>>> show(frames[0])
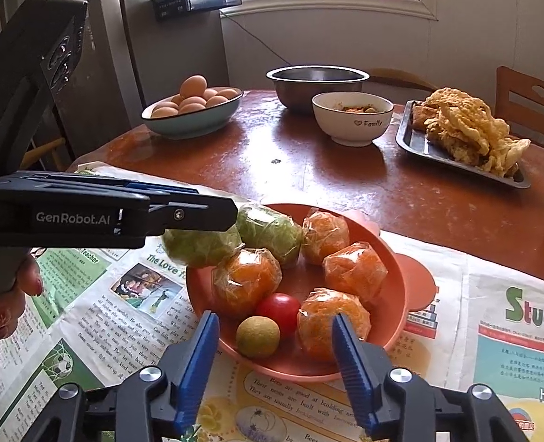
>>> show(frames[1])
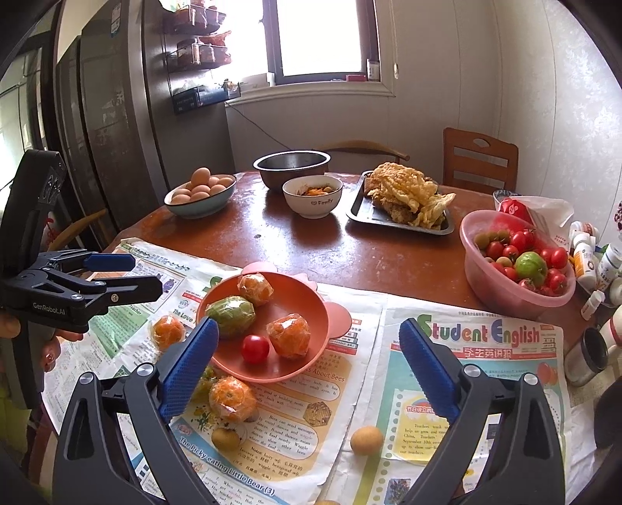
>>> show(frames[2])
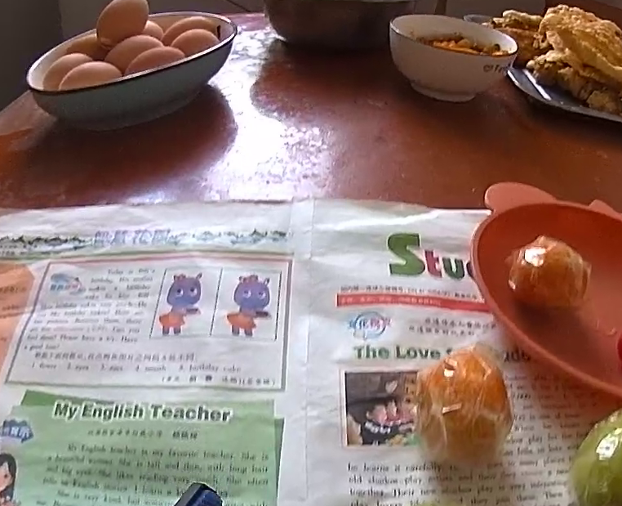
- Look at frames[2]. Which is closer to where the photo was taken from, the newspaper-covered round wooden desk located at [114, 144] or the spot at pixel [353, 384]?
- The spot at pixel [353, 384]
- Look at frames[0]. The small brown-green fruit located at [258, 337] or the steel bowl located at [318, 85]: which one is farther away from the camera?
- The steel bowl
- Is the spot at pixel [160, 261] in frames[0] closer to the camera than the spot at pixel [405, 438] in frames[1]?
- No
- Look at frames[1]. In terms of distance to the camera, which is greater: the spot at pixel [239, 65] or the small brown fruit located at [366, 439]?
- The spot at pixel [239, 65]
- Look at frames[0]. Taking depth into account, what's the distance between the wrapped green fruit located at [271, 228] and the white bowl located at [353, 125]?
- 0.216 m
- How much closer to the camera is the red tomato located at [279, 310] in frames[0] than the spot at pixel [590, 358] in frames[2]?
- 0.053 m
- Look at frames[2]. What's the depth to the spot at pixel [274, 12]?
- 0.480 m
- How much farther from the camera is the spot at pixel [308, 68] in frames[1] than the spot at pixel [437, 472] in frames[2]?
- 0.834 m
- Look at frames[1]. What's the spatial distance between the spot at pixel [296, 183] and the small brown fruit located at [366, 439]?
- 0.454 m
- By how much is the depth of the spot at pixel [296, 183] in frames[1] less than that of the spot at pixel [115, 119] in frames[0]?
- 0.316 m
